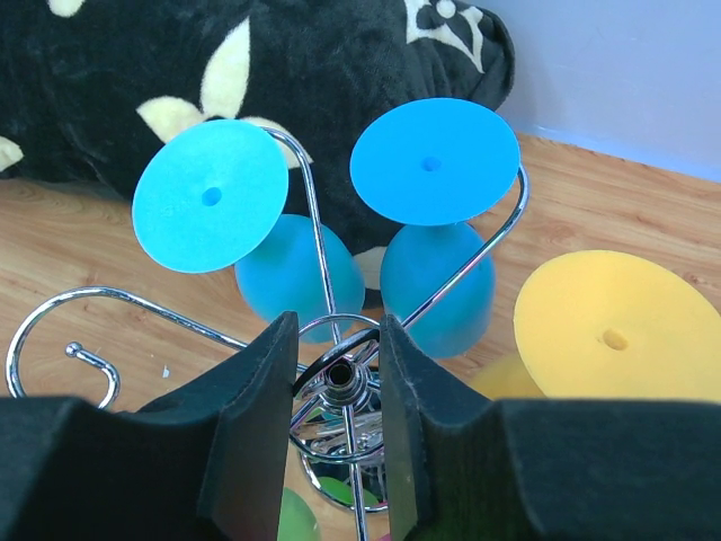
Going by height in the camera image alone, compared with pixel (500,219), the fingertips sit lower.
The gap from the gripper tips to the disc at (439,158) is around 0.096 m.
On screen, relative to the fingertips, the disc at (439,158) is higher.
